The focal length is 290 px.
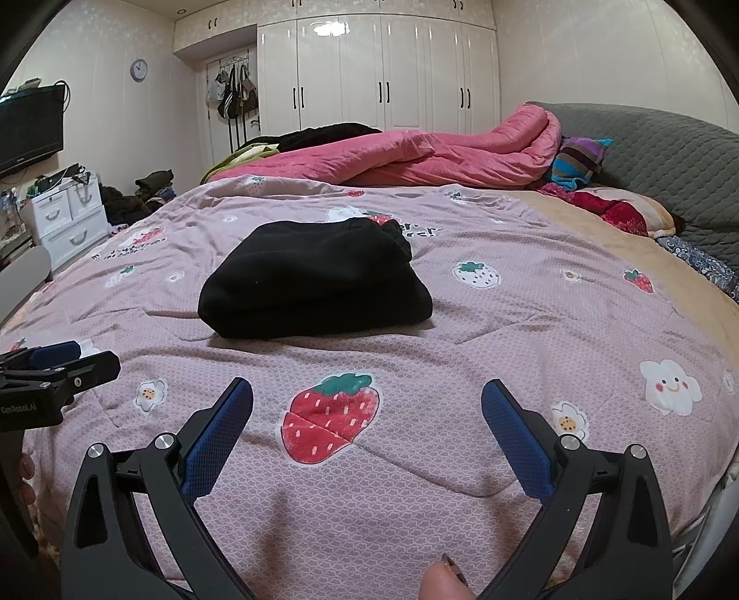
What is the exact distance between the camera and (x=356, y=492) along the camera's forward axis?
11.6 cm

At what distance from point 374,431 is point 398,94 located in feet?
9.233

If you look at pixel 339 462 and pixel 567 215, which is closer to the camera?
pixel 339 462

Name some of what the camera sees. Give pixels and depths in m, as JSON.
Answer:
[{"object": "strawberry-print bedspread", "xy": [508, 323], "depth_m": 0.235}, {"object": "folded black garment", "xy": [314, 282], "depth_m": 0.212}]

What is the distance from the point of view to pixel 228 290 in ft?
0.705

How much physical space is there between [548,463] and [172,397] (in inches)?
8.94

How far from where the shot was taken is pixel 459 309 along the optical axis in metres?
0.257

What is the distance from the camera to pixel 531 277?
0.315 metres

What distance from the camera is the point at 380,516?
10.4cm

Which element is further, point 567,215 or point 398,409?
point 567,215

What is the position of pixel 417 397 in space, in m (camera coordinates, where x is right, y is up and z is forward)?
(0.031, -0.058, 0.166)

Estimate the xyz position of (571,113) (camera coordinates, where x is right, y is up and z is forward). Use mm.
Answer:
(1201, 1118, 1052)

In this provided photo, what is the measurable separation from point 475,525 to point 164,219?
91.6 centimetres

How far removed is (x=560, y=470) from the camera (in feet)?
0.175

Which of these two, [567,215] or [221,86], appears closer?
[567,215]

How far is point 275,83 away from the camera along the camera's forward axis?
195.5cm

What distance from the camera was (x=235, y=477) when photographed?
0.389 feet

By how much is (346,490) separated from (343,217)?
1.659 feet
